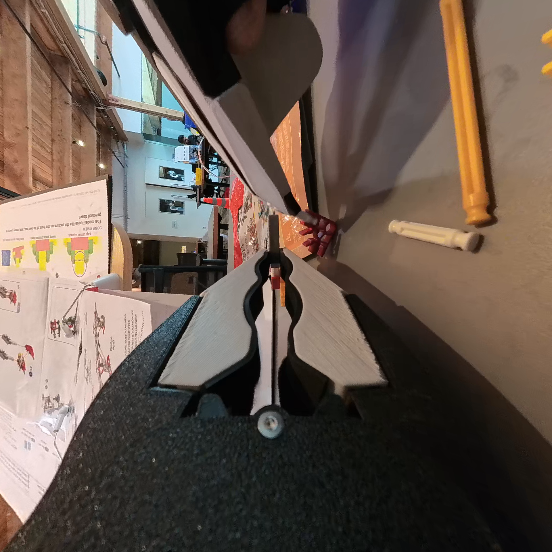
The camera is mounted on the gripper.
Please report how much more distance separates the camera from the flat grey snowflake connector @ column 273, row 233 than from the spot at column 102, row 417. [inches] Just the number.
3.1
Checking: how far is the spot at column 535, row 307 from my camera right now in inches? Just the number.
2.4
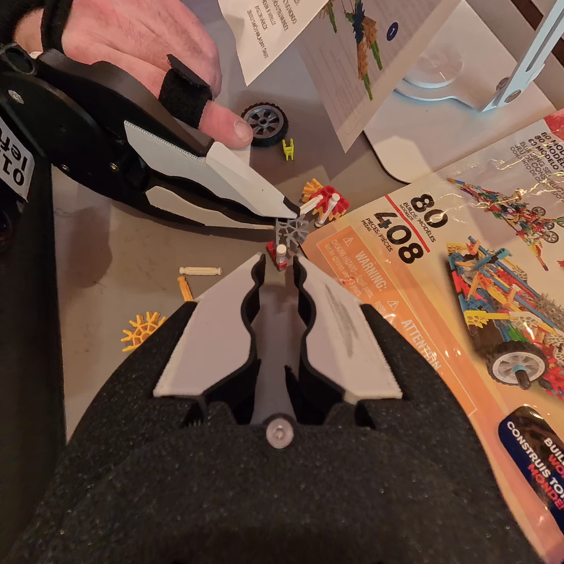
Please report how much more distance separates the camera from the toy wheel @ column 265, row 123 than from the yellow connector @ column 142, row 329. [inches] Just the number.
1.7
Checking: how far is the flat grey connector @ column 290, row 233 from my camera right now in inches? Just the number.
6.1
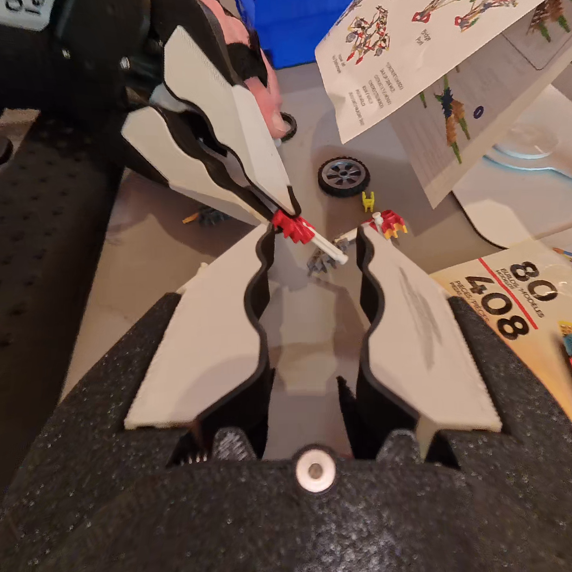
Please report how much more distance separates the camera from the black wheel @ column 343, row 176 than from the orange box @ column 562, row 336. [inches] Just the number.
3.7
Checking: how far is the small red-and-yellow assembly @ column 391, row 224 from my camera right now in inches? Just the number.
8.6
